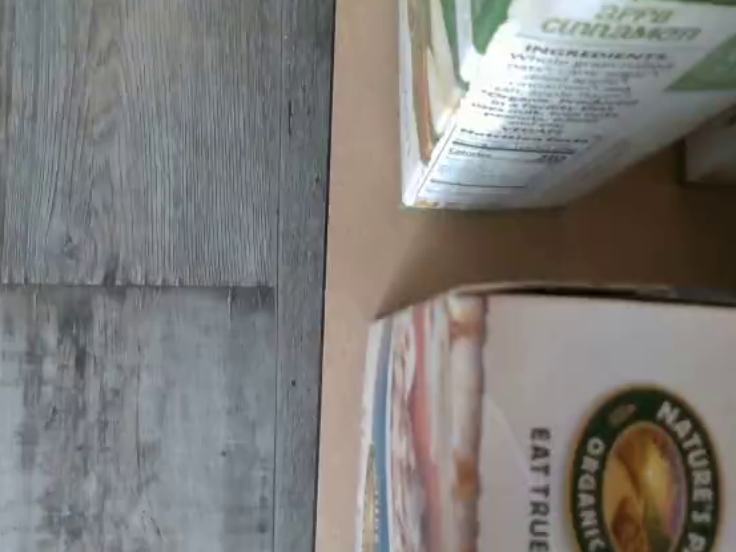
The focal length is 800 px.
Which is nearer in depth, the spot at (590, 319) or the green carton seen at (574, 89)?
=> The spot at (590, 319) is the nearer one.
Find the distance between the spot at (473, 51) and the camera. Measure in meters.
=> The camera is 0.150 m from the spot at (473, 51).
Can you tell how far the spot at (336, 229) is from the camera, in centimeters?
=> That's 32.0 cm.
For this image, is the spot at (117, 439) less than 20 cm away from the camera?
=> nope
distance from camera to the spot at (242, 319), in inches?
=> It's 15.5 in away.
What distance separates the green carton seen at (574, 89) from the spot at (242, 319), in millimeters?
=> approx 261 mm
